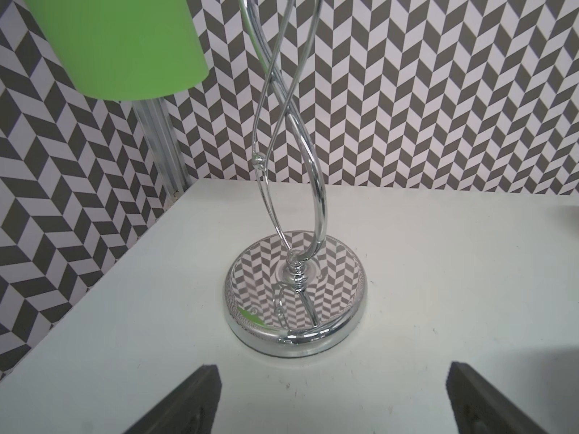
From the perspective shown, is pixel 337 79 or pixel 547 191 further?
pixel 547 191

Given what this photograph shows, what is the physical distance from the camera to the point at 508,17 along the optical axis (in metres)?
0.307

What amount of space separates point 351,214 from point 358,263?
0.125 m

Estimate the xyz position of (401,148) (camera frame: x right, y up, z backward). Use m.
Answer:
(0.195, 0.110, -0.403)

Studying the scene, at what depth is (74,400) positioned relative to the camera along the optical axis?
21.0 centimetres

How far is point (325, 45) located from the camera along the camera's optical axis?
0.338 metres

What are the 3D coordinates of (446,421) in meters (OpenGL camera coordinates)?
(0.118, -0.145, -0.163)

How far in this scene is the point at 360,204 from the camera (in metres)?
0.413

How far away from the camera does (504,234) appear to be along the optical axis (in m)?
0.327

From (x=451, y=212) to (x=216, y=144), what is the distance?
16.02 inches

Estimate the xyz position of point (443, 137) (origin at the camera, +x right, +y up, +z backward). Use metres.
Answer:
(0.263, 0.126, -0.390)

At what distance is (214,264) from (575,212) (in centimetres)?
59.6

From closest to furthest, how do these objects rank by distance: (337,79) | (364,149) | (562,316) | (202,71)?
(202,71) → (562,316) → (337,79) → (364,149)

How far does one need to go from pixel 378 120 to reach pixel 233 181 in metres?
0.274

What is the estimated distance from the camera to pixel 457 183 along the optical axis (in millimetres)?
427

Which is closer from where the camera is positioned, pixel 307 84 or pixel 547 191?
pixel 307 84

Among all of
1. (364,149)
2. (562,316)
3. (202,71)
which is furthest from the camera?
(364,149)

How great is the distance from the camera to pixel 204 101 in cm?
39.3

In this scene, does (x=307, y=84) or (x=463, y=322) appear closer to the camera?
(x=463, y=322)

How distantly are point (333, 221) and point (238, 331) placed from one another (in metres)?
0.207

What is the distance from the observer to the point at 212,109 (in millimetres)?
397

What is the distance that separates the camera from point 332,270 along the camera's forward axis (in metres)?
0.268

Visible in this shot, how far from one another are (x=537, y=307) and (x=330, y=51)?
387mm
